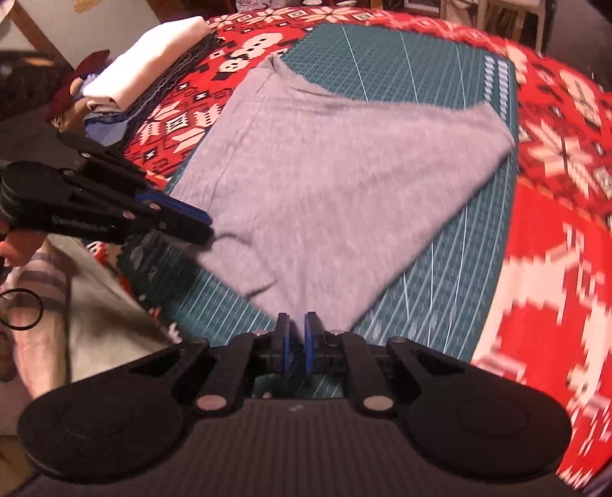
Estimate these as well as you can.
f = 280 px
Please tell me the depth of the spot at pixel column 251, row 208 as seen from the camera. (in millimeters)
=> Maybe 200 millimeters.
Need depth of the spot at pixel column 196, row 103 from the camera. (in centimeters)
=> I'd say 31.6 centimeters.
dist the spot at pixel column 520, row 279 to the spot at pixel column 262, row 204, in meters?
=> Roughly 0.191 meters.
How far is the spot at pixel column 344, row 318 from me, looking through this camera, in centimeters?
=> Maybe 16.2 centimeters.
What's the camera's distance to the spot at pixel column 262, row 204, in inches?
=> I'd estimate 7.8 inches.
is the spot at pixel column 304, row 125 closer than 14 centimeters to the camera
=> No
